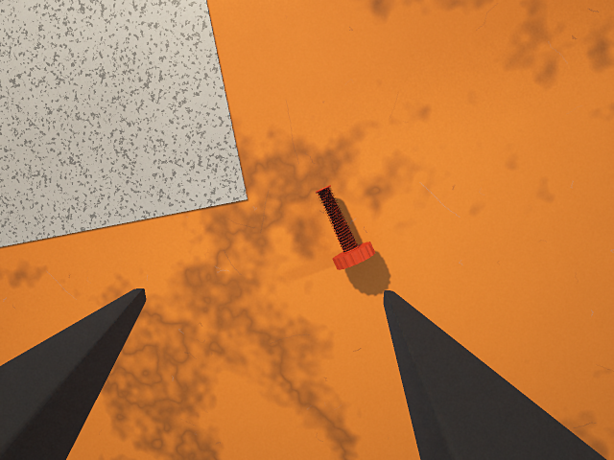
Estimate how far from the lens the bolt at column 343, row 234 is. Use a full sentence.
Along the camera's viewing axis, the bolt at column 343, row 234 is 19 cm out.

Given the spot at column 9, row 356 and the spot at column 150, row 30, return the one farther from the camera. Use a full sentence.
Of the spot at column 9, row 356 and the spot at column 150, row 30, the one with the larger depth is the spot at column 9, row 356.

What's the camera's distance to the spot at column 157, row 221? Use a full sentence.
From the lens, the spot at column 157, row 221 is about 23 cm away.

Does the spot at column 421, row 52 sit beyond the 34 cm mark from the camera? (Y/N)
N

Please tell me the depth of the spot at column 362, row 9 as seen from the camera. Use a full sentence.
The image puts the spot at column 362, row 9 at a depth of 19 cm.

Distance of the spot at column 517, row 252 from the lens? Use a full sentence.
The estimated depth of the spot at column 517, row 252 from the camera is 19 cm.

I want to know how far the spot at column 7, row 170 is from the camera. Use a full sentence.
The spot at column 7, row 170 has a depth from the camera of 24 cm.

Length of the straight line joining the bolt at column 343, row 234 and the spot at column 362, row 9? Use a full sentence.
The actual distance between the bolt at column 343, row 234 and the spot at column 362, row 9 is close to 10 cm.

